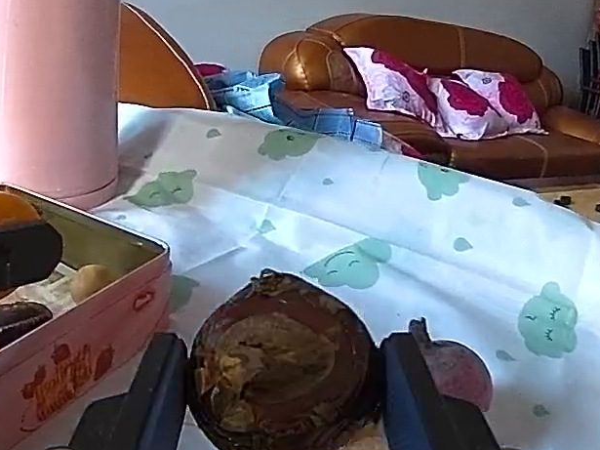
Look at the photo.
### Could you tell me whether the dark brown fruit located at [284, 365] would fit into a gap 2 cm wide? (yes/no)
No

